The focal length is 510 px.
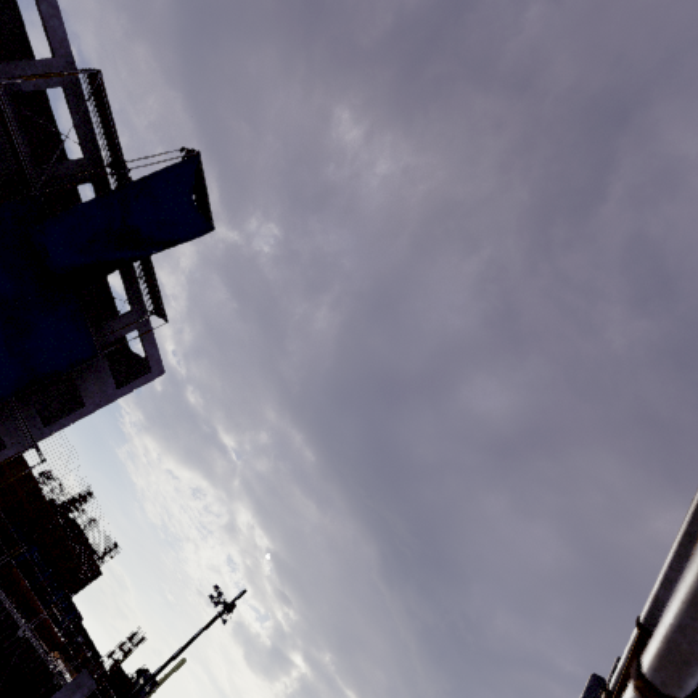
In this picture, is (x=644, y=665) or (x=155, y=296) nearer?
(x=644, y=665)

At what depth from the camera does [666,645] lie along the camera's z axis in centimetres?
36

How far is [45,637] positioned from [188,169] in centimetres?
2457

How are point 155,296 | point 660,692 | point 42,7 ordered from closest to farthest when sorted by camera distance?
point 660,692, point 42,7, point 155,296

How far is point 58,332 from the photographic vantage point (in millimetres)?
23107

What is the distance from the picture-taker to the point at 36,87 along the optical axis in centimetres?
2086

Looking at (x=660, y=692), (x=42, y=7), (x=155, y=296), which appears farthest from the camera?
(x=155, y=296)

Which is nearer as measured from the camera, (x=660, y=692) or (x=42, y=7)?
(x=660, y=692)

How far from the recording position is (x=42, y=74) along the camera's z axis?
816 inches

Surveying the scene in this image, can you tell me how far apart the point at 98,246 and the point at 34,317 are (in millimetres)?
4120

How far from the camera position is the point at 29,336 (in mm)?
22216

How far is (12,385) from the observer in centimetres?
2230

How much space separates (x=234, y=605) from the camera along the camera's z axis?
36953mm

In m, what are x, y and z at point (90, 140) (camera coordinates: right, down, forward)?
(-11.84, -9.50, 23.12)

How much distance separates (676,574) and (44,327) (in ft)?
84.9

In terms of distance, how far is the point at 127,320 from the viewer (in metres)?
27.5

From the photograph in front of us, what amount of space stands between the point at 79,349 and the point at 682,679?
2715 cm

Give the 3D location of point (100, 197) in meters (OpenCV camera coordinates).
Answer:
(-10.96, -6.67, 22.26)

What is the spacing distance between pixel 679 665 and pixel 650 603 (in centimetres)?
78

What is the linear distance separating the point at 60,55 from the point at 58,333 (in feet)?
38.6

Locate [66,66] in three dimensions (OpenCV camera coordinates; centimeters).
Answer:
(-1202, -1195, 2145)

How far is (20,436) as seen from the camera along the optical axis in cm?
2507
